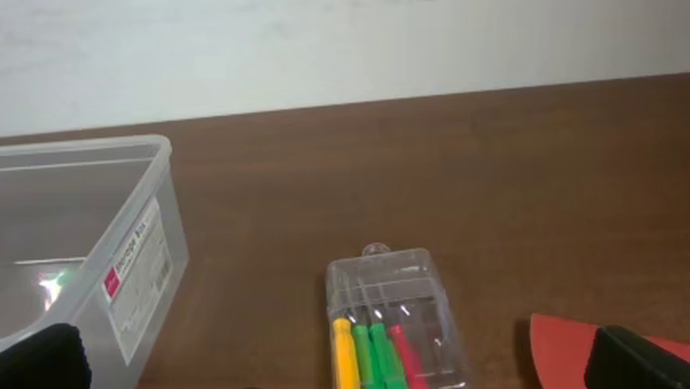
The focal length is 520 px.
Pixel (x=267, y=381) appears at a camera distance of 11.9 inches.
Pixel (x=348, y=270) is at a depth of 14.4 inches.
Measured from the camera, the farther of pixel (x=583, y=354) and pixel (x=681, y=142) is pixel (x=681, y=142).
Pixel (x=267, y=381) and pixel (x=681, y=142) sit about 16.4 inches from each other.
A string stretched from pixel (x=583, y=354) to pixel (x=348, y=270) would measure 6.0 inches.
The distance between the lens and pixel (x=266, y=124) is 23.5 inches.
Seen from the camera, pixel (x=668, y=44) lies at a depth of 22.8 inches.
